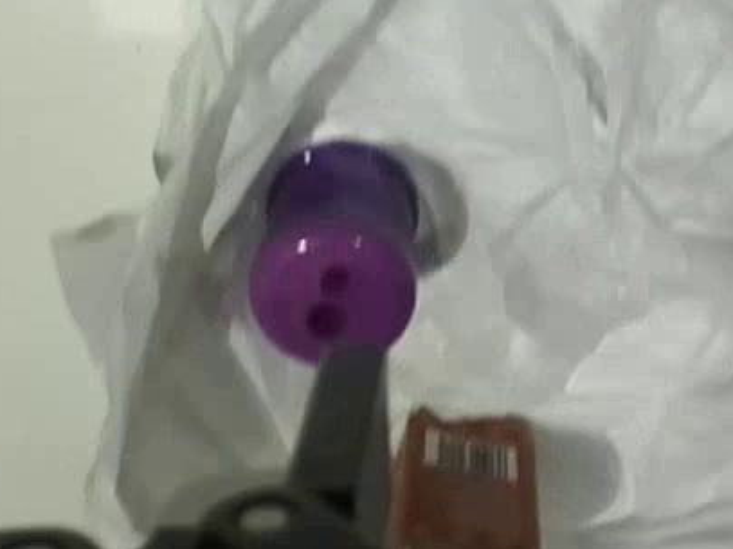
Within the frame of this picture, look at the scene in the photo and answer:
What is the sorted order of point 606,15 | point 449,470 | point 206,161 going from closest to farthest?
point 206,161, point 606,15, point 449,470

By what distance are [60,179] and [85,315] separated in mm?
49

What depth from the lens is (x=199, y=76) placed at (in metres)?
0.383

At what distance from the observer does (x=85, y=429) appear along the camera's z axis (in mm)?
462

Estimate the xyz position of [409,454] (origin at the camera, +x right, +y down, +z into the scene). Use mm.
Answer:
(14, 56, 415)

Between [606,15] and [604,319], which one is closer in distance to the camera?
[606,15]

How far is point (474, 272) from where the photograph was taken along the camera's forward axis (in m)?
0.407

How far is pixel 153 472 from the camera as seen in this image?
0.369 meters

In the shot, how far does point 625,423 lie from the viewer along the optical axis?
42.9 centimetres

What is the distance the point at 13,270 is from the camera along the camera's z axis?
17.08 inches

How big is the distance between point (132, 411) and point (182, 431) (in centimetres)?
4.5

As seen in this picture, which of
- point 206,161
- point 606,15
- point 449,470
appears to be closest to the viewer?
point 206,161

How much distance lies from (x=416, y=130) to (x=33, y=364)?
0.157 m

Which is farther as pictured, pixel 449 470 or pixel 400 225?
pixel 449 470

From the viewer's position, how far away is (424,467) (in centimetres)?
40.6

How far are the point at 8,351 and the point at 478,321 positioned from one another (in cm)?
15.6

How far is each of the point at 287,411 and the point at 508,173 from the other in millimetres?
101

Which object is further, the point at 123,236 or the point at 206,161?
the point at 123,236

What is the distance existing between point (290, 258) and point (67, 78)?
3.89 inches

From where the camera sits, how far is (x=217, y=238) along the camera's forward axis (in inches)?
13.99

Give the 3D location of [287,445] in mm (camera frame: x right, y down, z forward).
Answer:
(-24, 53, 415)

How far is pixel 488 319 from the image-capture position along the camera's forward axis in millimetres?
414

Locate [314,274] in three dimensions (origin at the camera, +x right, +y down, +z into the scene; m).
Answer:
(-0.013, 0.000, 0.354)
